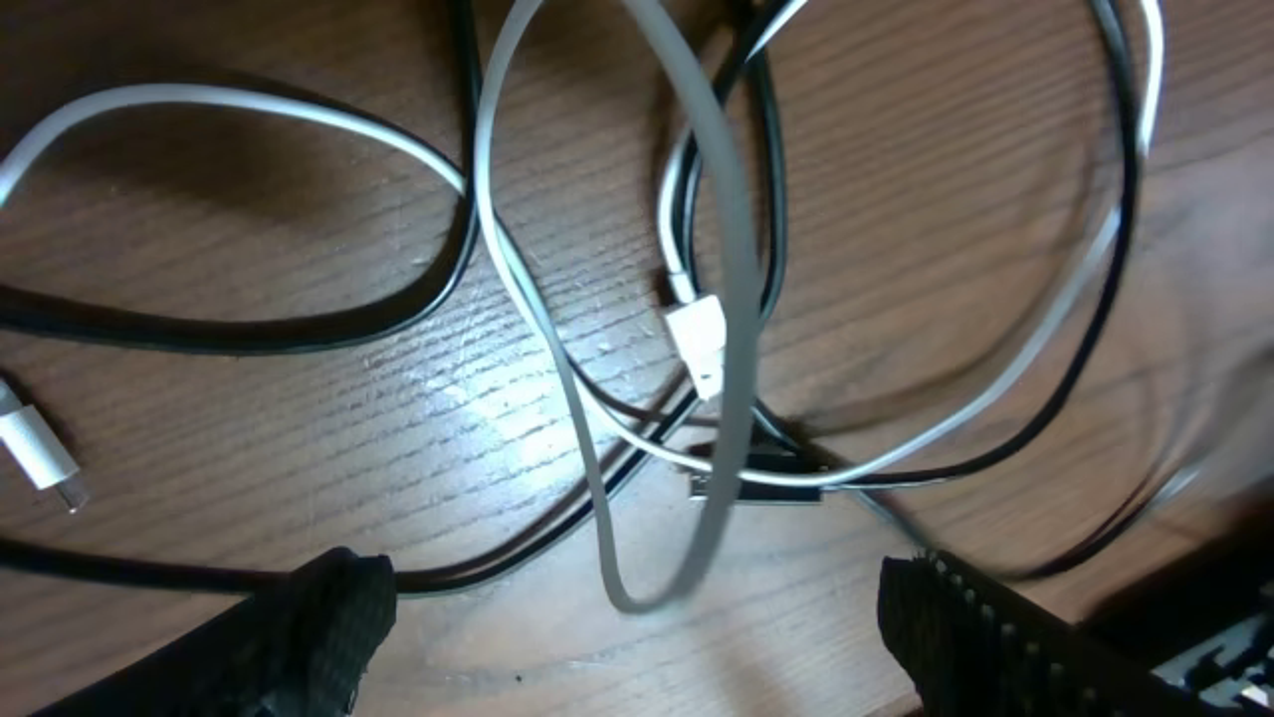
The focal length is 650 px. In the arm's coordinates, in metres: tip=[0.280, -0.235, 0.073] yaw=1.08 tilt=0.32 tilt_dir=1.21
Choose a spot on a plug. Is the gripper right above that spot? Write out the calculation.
Plug: at (28, 437)
Where the gripper would land: (539, 368)
Gap right in the image ≈ -0.109 m
Gap up in the image ≈ -0.003 m
Image right, in the arm's axes = (cos(yaw), sin(yaw)) = (cos(1.08), sin(1.08)) = (0.471, 0.882)
Image up, in the arm's axes = (-sin(yaw), cos(yaw)) = (-0.882, 0.471)
Move = gap right × image right + gap up × image up = -0.109 × (0.471, 0.882) + (-0.003) × (-0.882, 0.471) = (-0.049, -0.098) m
Goal = tip + move = (0.280, -0.235) + (-0.049, -0.098) = (0.231, -0.333) m
Length of the move = √((-0.049)² + (-0.098)²) = 0.110 m
Lined up (within 0.02 m)? 0.110 ≥ 0.02, so no
